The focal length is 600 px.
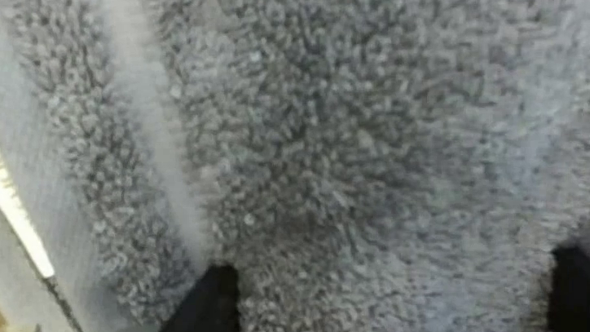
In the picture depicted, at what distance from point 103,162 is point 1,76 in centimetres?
2.9

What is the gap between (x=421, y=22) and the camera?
0.139 m

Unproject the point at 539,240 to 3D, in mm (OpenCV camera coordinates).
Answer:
(65, 20, 158)

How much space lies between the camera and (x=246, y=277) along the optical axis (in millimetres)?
154

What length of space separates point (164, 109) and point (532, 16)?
8.8 centimetres

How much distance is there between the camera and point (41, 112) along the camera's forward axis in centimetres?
13.7

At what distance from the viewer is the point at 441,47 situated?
0.140 meters

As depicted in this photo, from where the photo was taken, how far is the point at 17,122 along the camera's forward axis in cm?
13.7

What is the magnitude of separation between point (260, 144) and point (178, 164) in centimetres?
2.1

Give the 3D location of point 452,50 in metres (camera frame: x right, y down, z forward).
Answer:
(0.036, -0.026, 0.140)

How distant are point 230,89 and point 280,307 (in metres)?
0.058

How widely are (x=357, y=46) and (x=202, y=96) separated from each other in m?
0.038

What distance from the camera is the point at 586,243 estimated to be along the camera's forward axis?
158mm

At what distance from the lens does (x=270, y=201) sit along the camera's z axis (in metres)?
0.149

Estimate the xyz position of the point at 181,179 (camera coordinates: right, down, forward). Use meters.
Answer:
(-0.028, 0.003, 0.147)

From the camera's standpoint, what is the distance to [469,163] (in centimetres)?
14.9

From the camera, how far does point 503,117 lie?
0.479 ft

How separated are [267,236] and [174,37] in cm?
5.3
